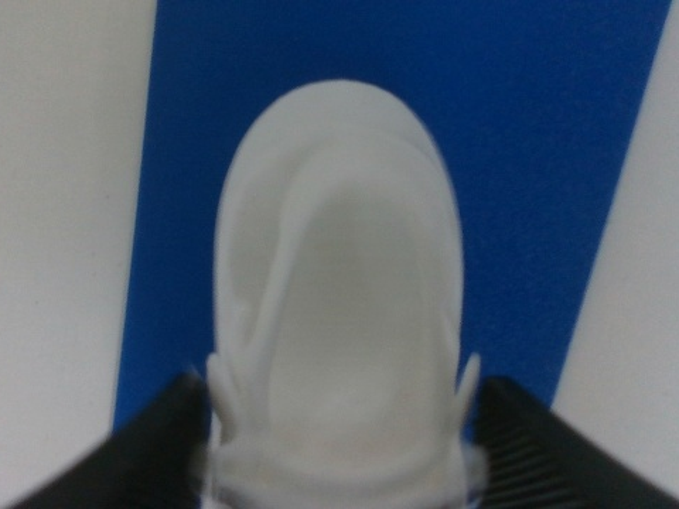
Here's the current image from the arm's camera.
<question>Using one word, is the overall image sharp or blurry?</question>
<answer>Blurry</answer>
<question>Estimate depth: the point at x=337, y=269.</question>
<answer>140 millimeters</answer>
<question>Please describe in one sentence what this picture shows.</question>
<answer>The picture shows a smooth, glossy white object with a rounded end in front of a blue strip bordered by pale surfaces, with blurred dark shapes at the bottom corners.</answer>
